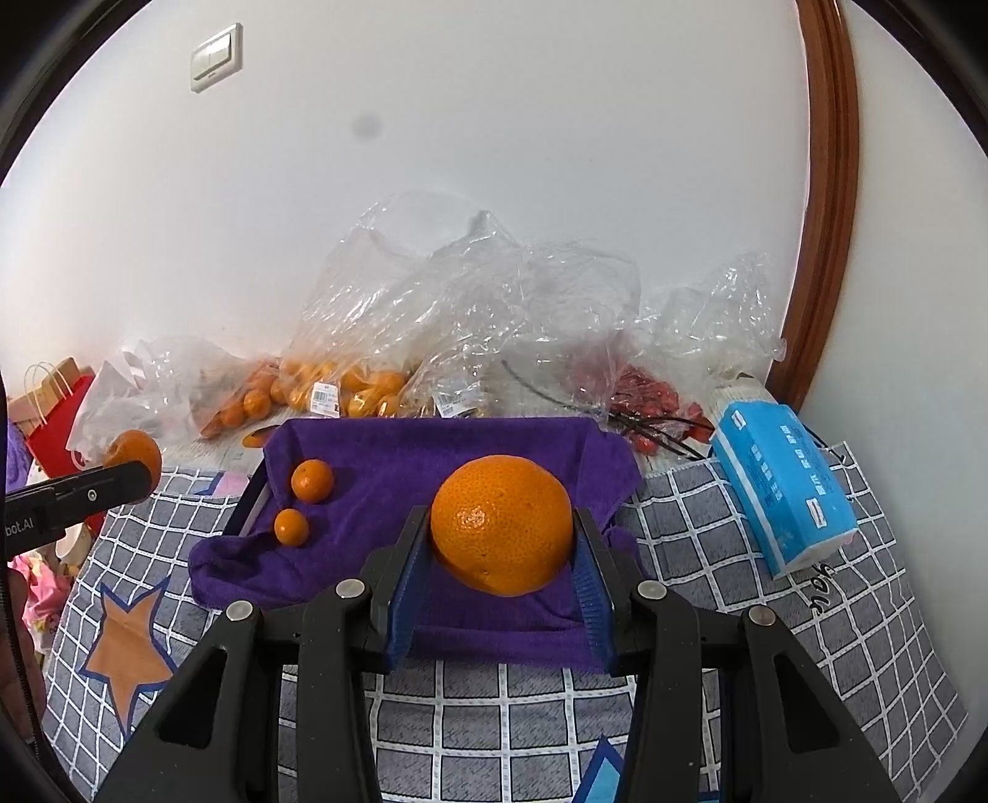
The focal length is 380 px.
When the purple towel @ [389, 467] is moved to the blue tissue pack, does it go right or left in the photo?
Right.
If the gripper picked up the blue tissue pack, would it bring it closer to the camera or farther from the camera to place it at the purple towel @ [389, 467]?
Farther.
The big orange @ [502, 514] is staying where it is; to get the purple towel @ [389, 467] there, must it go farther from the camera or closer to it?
Closer.
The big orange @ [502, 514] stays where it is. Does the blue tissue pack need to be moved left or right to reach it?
Left.
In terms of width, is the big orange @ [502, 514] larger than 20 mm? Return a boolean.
True
